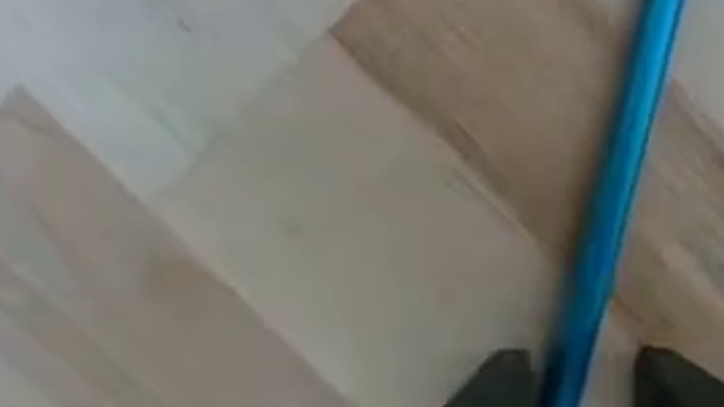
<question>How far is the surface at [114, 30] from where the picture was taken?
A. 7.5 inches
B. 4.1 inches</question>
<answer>B</answer>
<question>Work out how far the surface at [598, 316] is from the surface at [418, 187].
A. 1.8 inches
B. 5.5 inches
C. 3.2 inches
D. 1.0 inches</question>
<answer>D</answer>
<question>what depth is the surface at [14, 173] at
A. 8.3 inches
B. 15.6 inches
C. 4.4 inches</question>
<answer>C</answer>
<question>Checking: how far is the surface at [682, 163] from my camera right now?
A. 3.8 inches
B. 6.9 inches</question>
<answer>A</answer>
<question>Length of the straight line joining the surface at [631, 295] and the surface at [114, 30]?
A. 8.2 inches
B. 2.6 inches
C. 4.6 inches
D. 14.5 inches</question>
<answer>B</answer>
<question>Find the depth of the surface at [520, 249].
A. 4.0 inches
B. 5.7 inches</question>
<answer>A</answer>
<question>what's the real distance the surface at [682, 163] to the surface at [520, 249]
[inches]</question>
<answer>0.8 inches.</answer>
